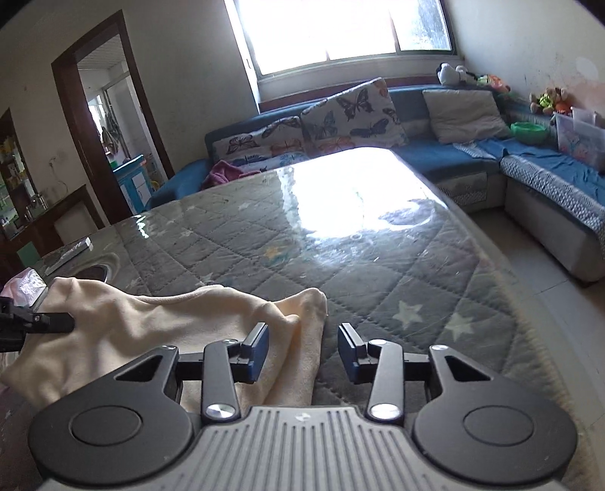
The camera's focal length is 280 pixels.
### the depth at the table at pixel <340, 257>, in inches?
10.3 inches

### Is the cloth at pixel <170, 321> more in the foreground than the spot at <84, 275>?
yep

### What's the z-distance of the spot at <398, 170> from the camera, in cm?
40.8 centimetres

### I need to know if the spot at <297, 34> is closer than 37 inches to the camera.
nope

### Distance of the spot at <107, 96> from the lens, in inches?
109.4 inches

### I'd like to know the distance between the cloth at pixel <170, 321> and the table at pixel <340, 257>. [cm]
16.0 centimetres

